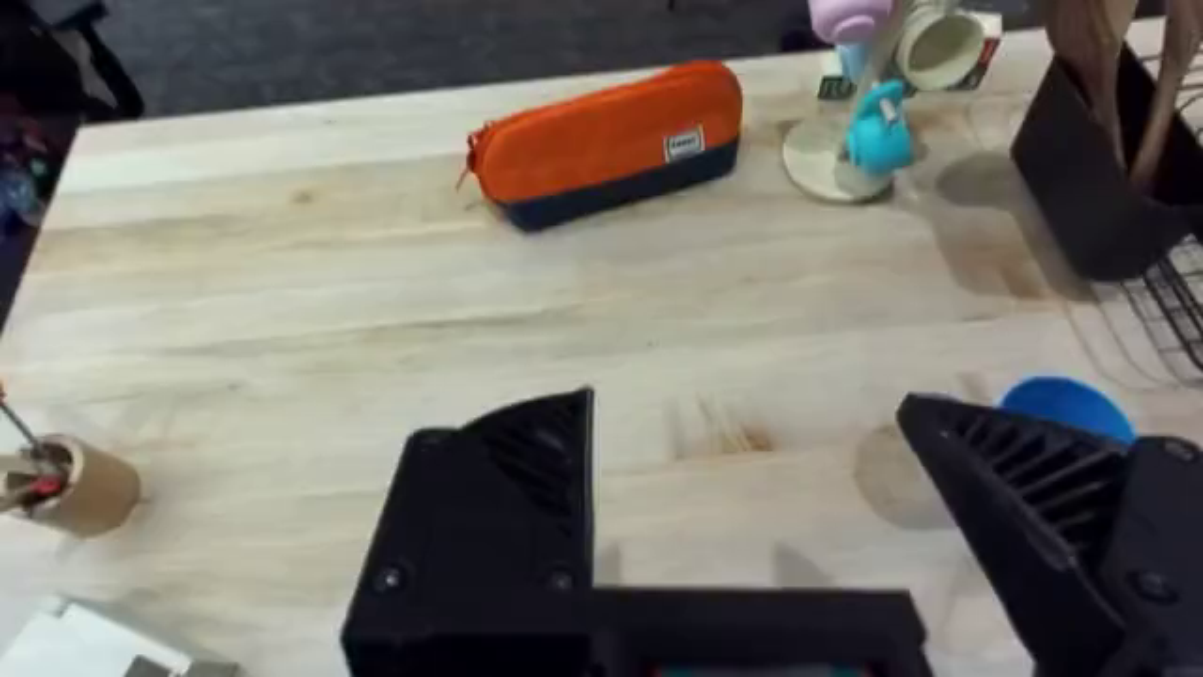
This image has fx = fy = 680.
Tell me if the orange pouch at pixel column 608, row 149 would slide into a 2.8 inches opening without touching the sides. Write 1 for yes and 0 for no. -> 0
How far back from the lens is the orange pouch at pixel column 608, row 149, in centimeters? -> About 56.1 centimeters.
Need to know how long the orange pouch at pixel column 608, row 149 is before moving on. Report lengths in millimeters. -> About 229 millimeters.
